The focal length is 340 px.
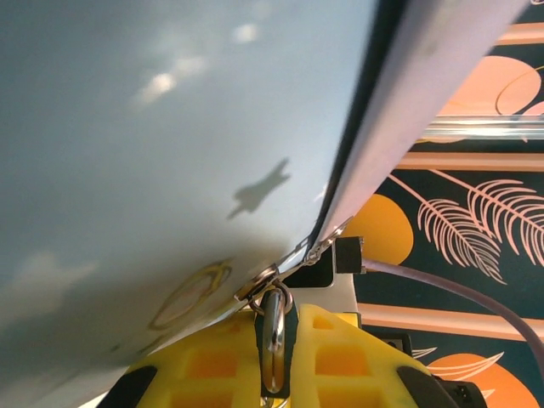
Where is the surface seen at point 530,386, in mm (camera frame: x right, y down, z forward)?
(475, 329, 609)

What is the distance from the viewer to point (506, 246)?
2.248 feet

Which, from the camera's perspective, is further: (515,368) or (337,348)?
(515,368)

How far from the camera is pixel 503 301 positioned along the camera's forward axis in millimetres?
657

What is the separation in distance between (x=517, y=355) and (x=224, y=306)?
0.77 m

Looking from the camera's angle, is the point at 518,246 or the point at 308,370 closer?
the point at 308,370

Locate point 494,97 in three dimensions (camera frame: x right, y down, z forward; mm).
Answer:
(457, -221, 678)

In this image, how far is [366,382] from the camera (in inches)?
2.34

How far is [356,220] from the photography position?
29.96 inches

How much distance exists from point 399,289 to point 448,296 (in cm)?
9.4

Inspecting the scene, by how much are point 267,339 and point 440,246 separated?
2.422 ft

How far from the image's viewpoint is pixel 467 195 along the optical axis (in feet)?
2.40

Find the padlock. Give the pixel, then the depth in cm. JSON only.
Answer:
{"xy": [274, 327], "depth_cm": 7.0}

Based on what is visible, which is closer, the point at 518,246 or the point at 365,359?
the point at 365,359

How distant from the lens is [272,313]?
73mm

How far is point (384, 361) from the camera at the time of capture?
2.57 inches

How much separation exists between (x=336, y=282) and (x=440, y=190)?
0.64m

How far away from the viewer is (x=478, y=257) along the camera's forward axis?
2.261 feet

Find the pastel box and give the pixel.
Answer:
(170, 127)
